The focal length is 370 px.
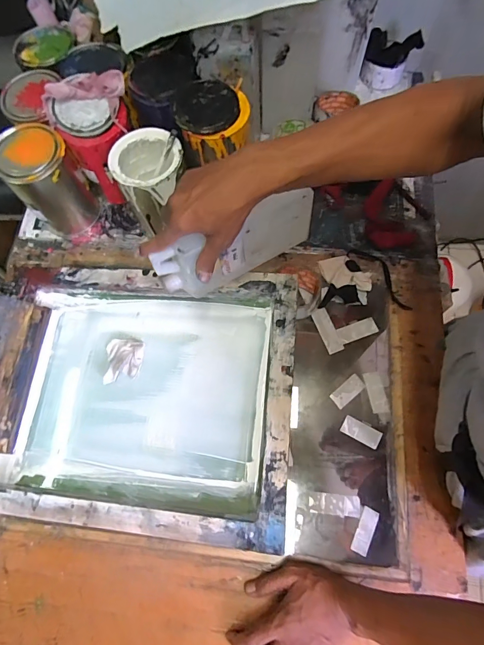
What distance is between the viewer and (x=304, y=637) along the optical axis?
425mm

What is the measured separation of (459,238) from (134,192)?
1.37 metres

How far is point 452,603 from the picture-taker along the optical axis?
344 mm

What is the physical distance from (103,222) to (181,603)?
2.005 ft

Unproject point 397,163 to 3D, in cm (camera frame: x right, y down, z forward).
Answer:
(15.7, -16.2, 37.7)

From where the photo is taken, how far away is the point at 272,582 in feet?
1.52

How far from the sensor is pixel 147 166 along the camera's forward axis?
2.084 feet

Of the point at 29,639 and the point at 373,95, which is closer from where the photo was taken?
the point at 29,639

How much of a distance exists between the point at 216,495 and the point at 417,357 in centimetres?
35.8

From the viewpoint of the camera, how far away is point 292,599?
441 mm

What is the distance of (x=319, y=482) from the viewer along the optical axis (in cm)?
52.1

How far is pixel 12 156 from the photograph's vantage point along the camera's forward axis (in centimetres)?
55.5

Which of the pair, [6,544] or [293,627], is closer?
[293,627]

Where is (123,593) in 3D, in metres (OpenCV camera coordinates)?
(-0.157, 0.360, 0.484)

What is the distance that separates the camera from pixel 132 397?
54.7 cm

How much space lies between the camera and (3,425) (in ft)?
1.72

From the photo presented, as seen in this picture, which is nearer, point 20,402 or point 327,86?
point 20,402

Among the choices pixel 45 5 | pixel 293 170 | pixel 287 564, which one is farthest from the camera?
pixel 45 5

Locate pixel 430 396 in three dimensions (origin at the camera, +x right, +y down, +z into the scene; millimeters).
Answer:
(280, 109, 545)

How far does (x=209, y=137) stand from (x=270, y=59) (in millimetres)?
173

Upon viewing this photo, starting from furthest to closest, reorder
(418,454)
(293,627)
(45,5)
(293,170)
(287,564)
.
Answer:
(45,5), (418,454), (287,564), (293,627), (293,170)

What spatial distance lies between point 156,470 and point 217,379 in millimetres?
151

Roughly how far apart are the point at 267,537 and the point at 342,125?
452 millimetres
